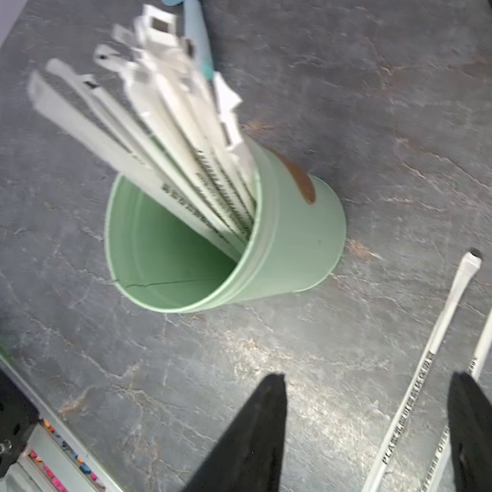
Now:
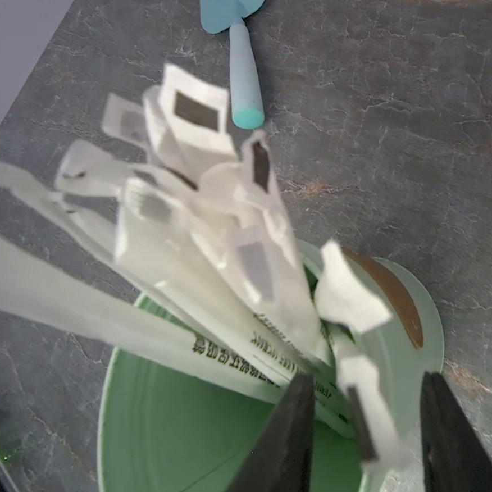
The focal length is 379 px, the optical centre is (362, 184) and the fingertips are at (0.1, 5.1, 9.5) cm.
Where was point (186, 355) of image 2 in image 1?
[156, 185]
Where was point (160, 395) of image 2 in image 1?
[143, 219]
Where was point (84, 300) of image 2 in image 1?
[102, 139]
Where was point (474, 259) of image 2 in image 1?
[367, 169]
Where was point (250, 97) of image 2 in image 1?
[203, 56]
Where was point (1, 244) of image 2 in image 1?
[61, 101]
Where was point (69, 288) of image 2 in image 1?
[95, 131]
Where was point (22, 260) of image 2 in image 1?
[68, 111]
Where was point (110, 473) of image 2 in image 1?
[114, 260]
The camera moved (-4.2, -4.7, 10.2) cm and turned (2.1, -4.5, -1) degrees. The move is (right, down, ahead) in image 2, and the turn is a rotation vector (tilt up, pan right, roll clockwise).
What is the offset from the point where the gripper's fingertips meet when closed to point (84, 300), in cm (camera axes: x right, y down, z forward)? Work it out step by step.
In image 1: (102, 139)
Lens distortion: small, but non-square pixels can throw off triangulation
Depth by eye ≈ 10.1 cm
Right of the camera ≈ -7.5 cm
Down from the camera ≈ 2.9 cm
Offset = (right, down, depth) - fingertips = (-7.5, 2.9, 10.1) - (0.1, 5.1, 9.5) = (-7.6, -2.2, 0.6) cm
Would closing now pinch that exact spot? no
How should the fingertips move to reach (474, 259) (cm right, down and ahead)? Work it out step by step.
In image 1: (367, 169)
Lens distortion: small
Corrected for the turn = (367, 169) rotated by (-2.1, 4.5, 1) degrees = (397, 183)
Shift in x = 397 - 474 = -77 px
Pixels from centre = 397 - 362 = 35 px
Depth = (focal length × move right - pixels from centre × move ahead) / shift = (379 × (-4.2) - 35 × 10.2) / (-77) = (-1591.8 - 357) / (-77) = -1948.8 / (-77) = 25.3 cm
Right of the camera ≈ 7.4 cm
Down from the camera ≈ 4.7 cm
Offset = (right, down, depth) - fingertips = (7.4, 4.7, 25.3) - (0.1, 5.1, 9.5) = (7.3, -0.4, 15.8) cm
Would closing now pinch that exact spot? no
